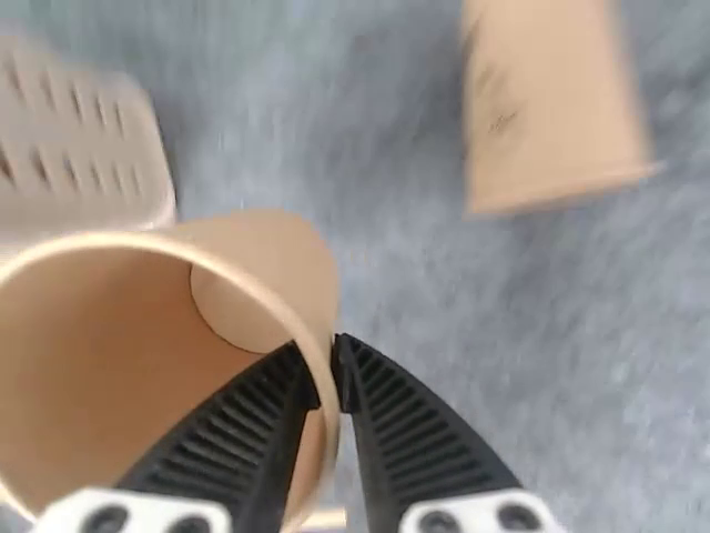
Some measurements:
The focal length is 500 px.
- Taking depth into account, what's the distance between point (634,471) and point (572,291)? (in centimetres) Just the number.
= 10.5
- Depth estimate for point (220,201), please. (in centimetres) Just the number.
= 24.8
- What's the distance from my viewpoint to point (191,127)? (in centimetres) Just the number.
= 24.2
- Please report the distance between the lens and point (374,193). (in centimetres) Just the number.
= 24.6
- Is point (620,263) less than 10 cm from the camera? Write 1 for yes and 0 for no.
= 0
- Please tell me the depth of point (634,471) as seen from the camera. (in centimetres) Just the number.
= 26.7
